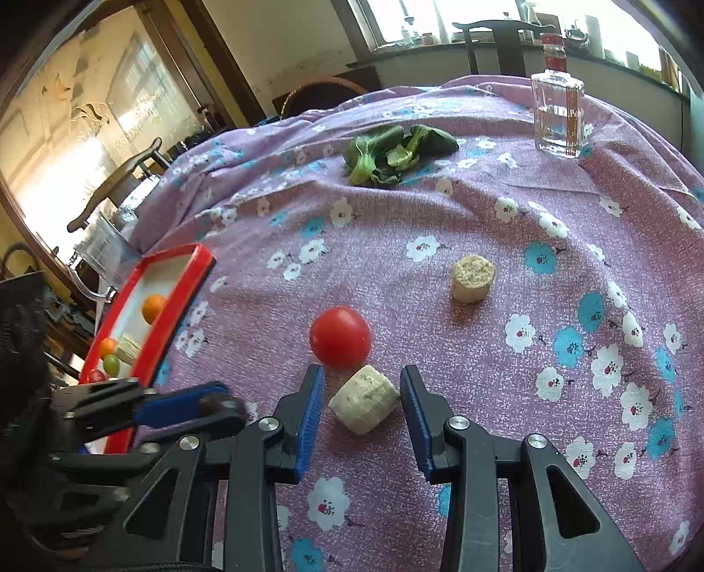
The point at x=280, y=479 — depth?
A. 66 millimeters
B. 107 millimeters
A

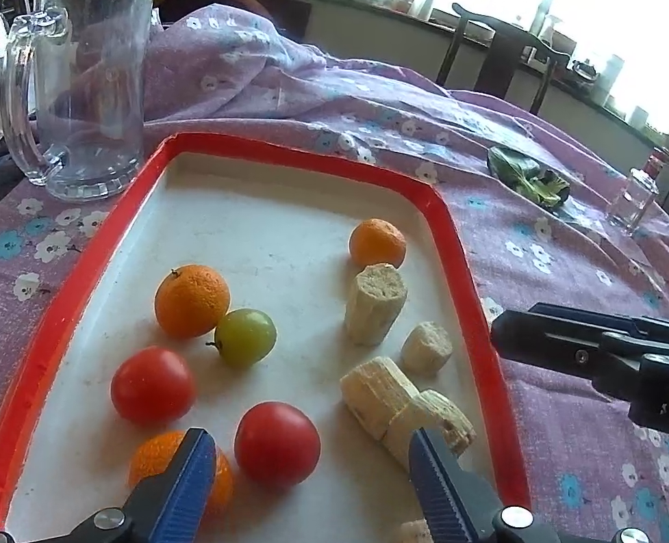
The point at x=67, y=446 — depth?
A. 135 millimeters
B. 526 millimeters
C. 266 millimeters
A

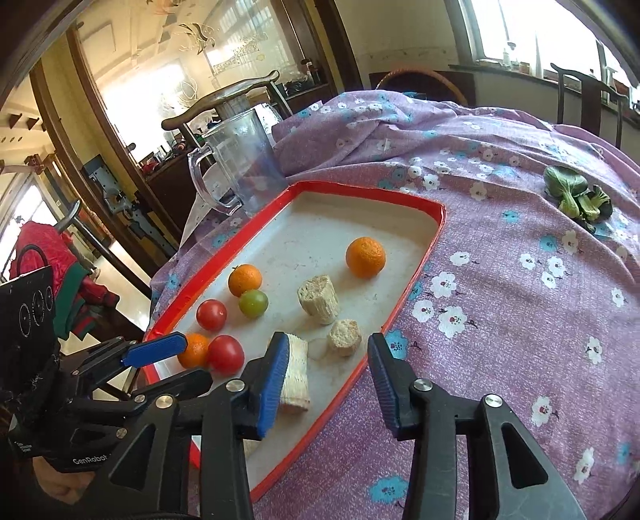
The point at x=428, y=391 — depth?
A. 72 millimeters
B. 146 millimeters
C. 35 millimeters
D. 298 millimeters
A

